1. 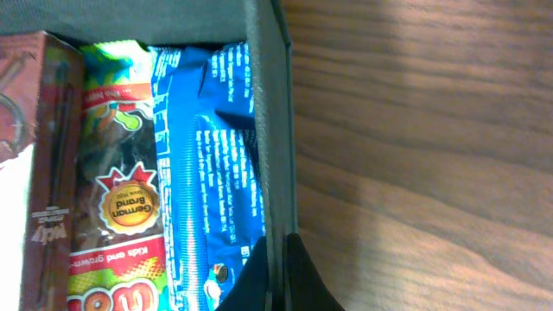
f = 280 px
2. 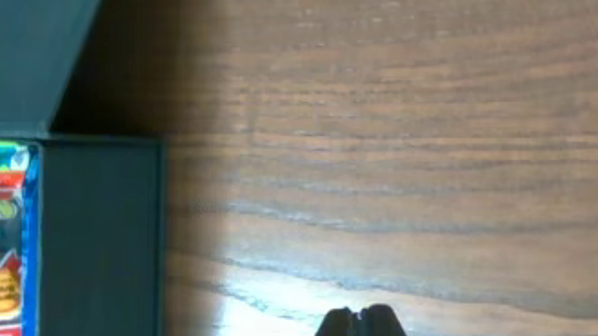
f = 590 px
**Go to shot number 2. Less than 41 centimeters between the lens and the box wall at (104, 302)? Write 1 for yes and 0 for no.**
1

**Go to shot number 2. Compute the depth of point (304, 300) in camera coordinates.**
around 27.5 centimeters

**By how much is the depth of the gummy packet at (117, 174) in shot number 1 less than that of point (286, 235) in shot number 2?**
14.5 centimeters

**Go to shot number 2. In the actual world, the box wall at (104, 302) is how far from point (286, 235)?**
around 8.2 centimeters

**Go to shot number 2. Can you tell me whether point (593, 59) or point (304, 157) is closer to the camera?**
point (593, 59)

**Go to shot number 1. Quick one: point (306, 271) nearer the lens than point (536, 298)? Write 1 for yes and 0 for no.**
1

